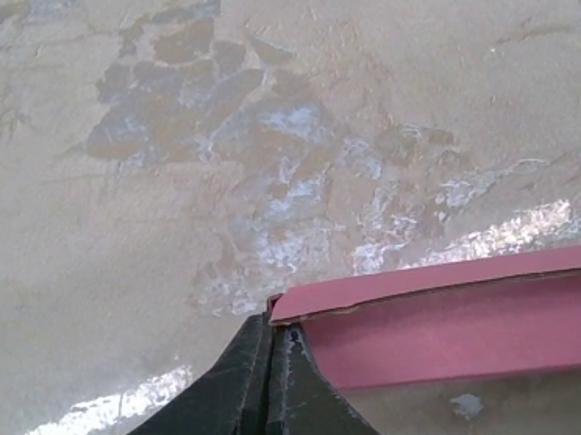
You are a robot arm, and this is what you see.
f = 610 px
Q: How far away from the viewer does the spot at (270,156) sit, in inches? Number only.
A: 10.0
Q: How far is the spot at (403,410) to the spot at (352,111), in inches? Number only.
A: 4.8
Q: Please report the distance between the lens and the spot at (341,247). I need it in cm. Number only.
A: 24.0
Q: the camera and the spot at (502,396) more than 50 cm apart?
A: no
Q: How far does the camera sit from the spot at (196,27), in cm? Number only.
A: 27.9
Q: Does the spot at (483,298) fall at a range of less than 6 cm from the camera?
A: no
